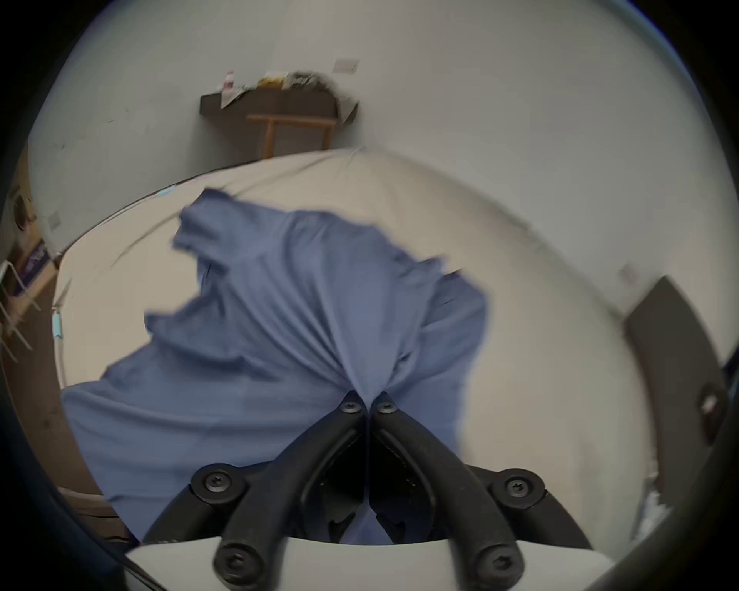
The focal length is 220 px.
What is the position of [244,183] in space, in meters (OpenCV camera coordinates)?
(-0.273, -0.248, 0.389)

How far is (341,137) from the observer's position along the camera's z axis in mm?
1195

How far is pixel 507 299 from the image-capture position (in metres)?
0.348

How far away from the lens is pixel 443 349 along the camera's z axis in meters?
0.221

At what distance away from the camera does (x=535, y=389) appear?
229 mm

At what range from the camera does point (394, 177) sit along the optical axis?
2.163 feet

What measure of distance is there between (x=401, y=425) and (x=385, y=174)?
740 millimetres

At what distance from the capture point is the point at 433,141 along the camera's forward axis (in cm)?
97.8

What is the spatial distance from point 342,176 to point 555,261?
0.868m

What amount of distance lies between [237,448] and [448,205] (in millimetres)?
716

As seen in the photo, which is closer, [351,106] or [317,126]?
[317,126]

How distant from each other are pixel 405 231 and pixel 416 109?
1062mm

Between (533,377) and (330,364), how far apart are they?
28.1 cm

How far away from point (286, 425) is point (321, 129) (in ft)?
3.970

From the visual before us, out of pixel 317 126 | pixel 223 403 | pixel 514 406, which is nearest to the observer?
pixel 223 403

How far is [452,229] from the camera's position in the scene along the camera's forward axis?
481 mm

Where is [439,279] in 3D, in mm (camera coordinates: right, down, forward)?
(95, -23, 290)

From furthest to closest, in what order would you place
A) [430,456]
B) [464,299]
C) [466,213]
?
[466,213] > [464,299] > [430,456]

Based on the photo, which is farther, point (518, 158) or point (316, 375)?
point (518, 158)

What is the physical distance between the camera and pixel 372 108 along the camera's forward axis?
99.8cm

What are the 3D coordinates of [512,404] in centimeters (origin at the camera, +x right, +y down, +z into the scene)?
(17.2, 13.0, 20.6)

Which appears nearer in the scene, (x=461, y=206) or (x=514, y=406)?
(x=514, y=406)

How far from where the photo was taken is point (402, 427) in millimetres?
75
